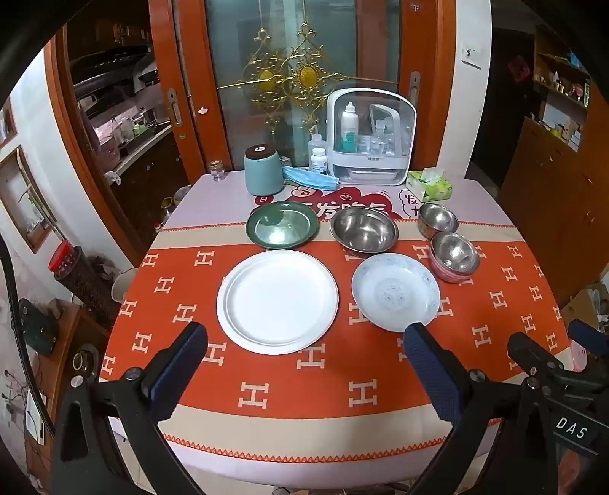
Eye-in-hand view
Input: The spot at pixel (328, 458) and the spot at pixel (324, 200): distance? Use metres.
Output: Approximately 0.612 m.
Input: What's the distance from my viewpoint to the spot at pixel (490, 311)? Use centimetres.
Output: Approximately 38.2 cm.
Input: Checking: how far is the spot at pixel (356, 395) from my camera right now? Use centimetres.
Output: Approximately 31.6 cm.
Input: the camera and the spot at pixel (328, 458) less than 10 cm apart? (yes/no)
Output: No.
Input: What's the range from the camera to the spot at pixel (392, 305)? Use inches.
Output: Approximately 16.2 in.
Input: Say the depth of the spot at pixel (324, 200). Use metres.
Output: Approximately 0.652 m.
